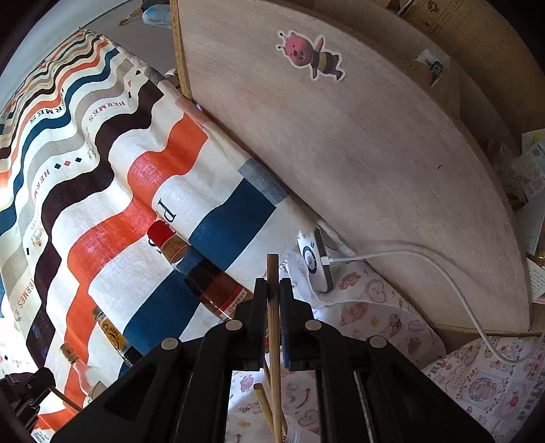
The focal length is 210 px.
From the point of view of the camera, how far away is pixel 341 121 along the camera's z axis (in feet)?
0.416

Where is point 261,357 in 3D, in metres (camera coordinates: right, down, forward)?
(-0.004, 0.046, 0.065)

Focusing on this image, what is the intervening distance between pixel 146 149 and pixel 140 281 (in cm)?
19.6

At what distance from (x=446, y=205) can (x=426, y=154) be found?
4.1 centimetres

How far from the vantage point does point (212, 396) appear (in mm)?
42

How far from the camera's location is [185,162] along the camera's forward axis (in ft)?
0.936

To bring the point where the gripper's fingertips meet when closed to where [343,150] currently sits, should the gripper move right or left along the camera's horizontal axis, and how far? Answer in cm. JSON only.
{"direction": "right", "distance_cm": 5.4}

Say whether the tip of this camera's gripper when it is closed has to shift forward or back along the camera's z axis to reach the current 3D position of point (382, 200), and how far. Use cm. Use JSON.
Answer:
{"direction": "forward", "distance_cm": 2.7}

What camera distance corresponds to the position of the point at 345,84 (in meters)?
0.098

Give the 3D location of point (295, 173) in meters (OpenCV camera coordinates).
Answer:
(0.026, -0.062, 0.225)

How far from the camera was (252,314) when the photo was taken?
8.5 centimetres

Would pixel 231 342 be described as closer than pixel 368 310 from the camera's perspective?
Yes

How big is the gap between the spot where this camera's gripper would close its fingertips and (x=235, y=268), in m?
0.146

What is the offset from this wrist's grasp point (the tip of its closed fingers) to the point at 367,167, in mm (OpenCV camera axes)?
(71, -84, 13)

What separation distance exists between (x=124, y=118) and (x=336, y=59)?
0.359 meters

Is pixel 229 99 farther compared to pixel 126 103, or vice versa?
pixel 126 103

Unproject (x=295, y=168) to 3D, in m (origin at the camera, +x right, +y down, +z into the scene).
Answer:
(0.024, -0.065, 0.216)

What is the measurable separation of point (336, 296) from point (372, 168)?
0.574 ft

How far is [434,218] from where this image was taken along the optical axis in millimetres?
122

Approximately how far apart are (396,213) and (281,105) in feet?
0.431

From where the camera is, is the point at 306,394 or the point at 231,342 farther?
the point at 306,394

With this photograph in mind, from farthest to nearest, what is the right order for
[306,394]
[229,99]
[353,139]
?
[306,394]
[229,99]
[353,139]

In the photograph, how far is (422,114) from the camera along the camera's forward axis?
7.8 centimetres

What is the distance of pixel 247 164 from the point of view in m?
0.247

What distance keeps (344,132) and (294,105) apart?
46mm

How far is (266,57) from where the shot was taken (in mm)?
116

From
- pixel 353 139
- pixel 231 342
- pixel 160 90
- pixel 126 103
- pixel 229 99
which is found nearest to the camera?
pixel 231 342
